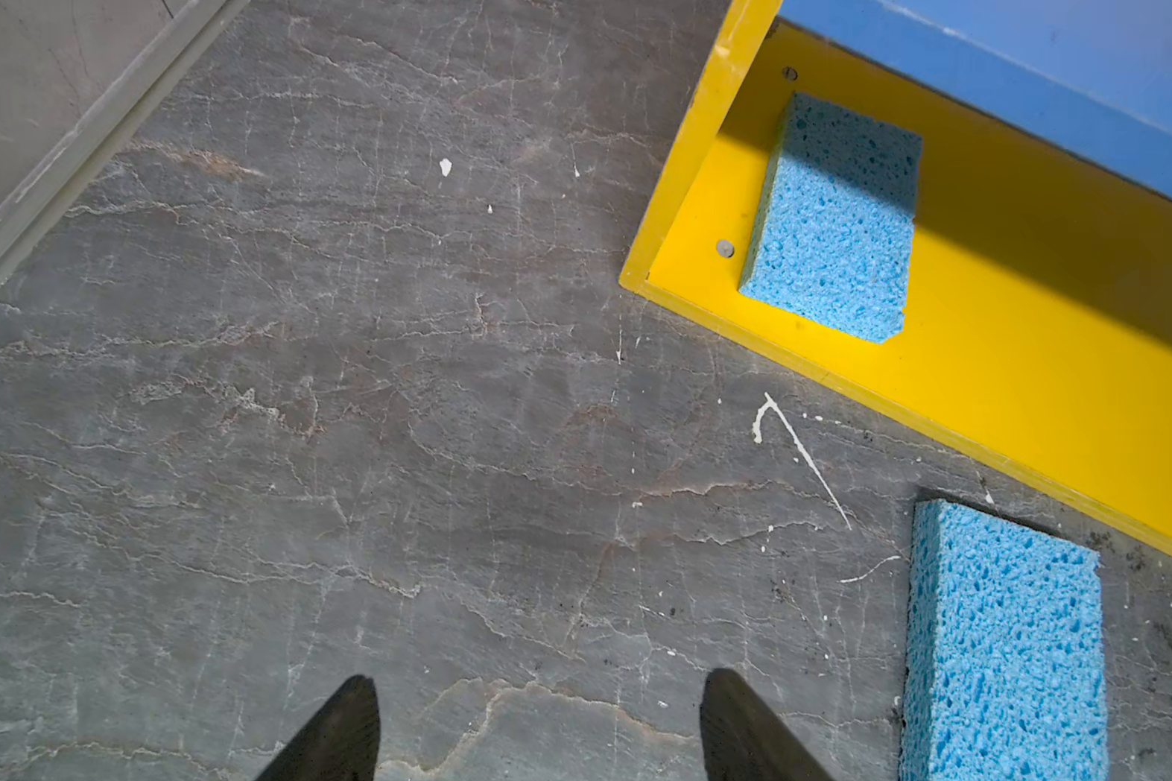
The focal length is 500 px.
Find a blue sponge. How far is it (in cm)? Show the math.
Location: (1007, 718)
Edges: (906, 681), (1105, 692)
Size in the image = √((1105 - 906)² + (692 - 681)²) = 199 px
Physical size ≈ 8.0 cm
Distance = focal length · physical size / size in the image = 500 · 8.0 / 199 = 20.1 cm
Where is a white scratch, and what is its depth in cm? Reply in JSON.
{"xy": [769, 405], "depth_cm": 24.8}
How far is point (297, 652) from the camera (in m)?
0.198
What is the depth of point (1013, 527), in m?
0.226
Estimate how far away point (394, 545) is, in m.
0.213
